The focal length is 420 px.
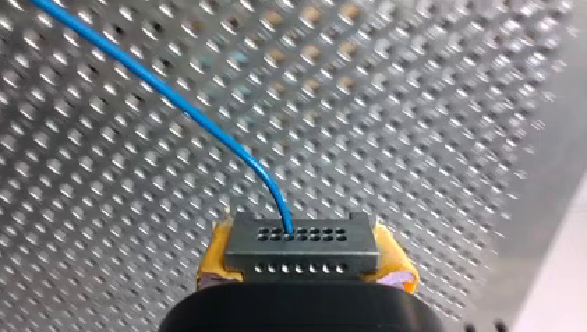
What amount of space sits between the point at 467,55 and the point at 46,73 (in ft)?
0.757

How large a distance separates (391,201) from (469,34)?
122 millimetres

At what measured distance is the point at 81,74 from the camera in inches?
9.10

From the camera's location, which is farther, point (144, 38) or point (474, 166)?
point (474, 166)

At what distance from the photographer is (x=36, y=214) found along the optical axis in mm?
287

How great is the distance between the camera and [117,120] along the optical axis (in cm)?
24.9

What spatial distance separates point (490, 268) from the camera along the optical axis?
1.158 ft

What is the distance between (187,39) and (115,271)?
0.199 metres

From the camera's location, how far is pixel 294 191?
289 mm

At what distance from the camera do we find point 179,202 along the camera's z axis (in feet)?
0.947

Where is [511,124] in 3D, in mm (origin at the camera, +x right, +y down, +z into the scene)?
(138, -26, 267)

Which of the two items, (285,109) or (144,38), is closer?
(144,38)

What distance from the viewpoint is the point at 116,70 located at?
23.0 cm

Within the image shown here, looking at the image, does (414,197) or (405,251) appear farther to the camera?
(405,251)

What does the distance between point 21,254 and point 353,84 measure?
0.268 m

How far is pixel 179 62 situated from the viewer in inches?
9.03

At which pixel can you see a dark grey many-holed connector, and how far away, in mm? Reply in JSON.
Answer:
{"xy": [301, 243], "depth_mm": 114}

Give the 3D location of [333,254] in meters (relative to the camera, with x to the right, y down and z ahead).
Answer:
(0.011, 0.023, 0.110)
